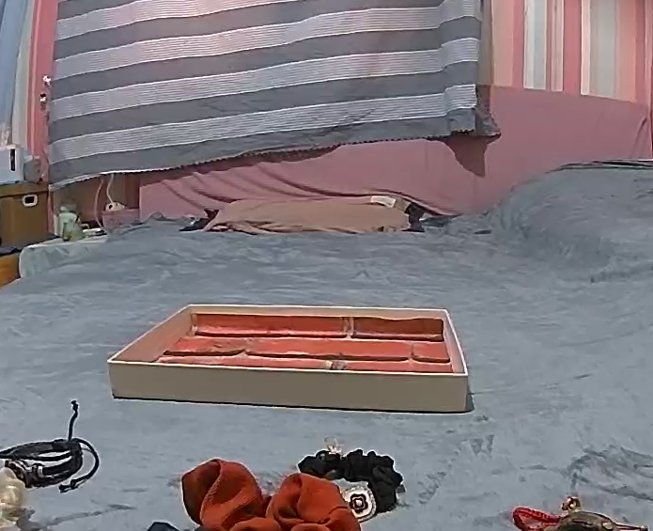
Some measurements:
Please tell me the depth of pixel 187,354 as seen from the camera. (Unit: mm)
It's roughly 642 millimetres from the lens.
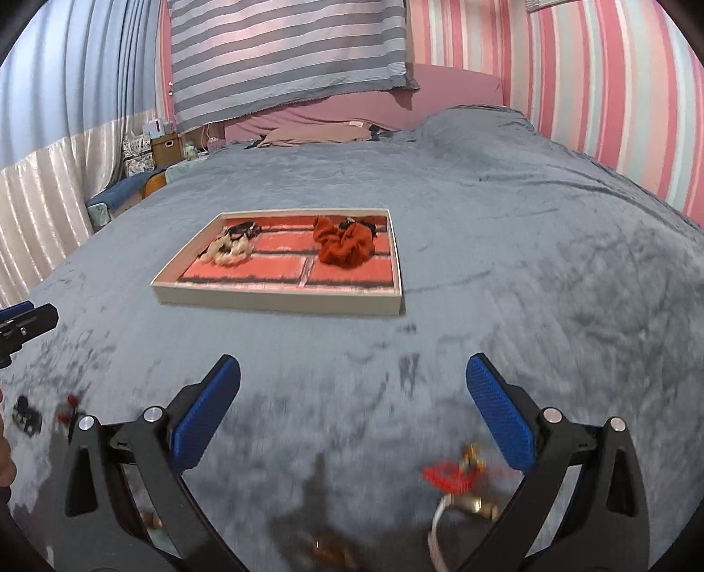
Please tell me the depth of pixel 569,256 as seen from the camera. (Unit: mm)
It's roughly 323 millimetres from the lens.
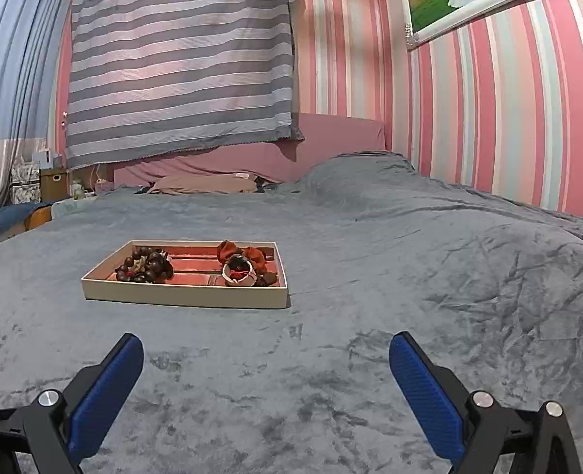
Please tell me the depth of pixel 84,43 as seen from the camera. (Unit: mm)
It's roughly 1557 millimetres from the lens.
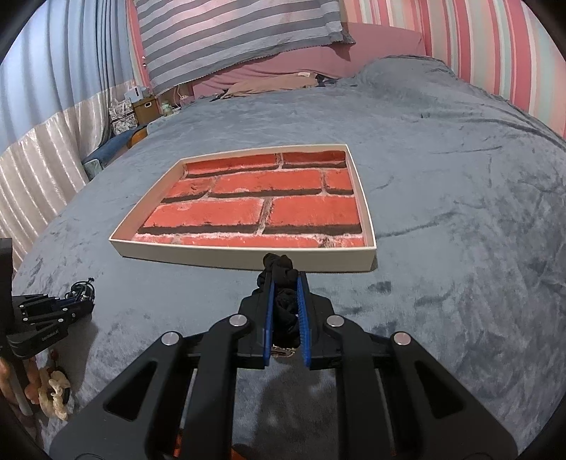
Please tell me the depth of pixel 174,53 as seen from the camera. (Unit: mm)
It's roughly 1268 millimetres from the lens.
